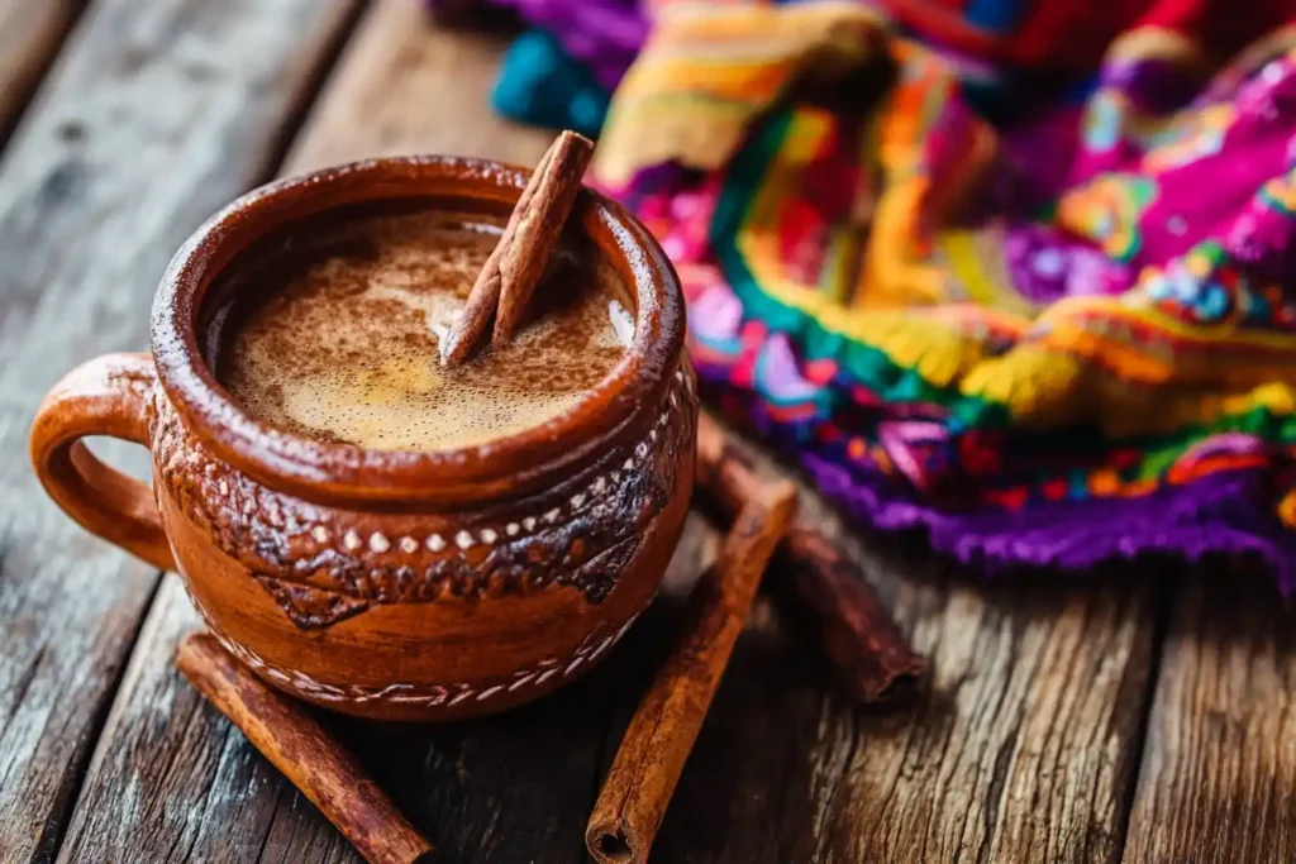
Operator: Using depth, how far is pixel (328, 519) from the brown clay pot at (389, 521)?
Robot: 1.1 centimetres
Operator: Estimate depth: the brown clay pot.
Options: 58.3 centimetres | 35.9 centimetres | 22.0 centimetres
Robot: 35.9 centimetres
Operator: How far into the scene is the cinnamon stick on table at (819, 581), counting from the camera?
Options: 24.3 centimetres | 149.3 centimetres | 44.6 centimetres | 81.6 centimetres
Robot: 44.6 centimetres
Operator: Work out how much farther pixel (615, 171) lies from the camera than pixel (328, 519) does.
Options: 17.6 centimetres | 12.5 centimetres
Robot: 17.6 centimetres
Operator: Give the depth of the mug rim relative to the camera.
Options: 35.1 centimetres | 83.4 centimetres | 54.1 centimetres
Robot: 35.1 centimetres
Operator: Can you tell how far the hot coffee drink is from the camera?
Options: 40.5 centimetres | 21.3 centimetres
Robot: 40.5 centimetres
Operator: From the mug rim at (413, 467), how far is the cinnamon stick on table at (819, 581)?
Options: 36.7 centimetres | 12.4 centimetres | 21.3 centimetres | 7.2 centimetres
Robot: 12.4 centimetres
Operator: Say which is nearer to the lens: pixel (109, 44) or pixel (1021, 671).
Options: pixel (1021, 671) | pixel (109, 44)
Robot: pixel (1021, 671)
